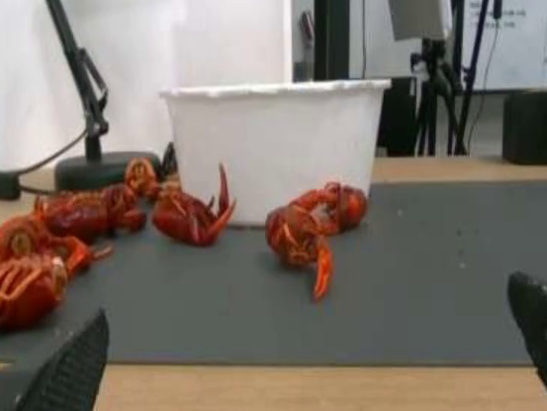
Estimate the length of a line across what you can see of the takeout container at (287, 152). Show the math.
Actual size: about 17.9 cm
Opposite edges: (177, 158), (374, 149)
Size in the image = sqrt((374 - 177)^2 + (158 - 149)^2) = 197 px
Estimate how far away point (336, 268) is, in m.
0.328
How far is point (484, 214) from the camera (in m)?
0.437
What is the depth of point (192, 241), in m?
0.380
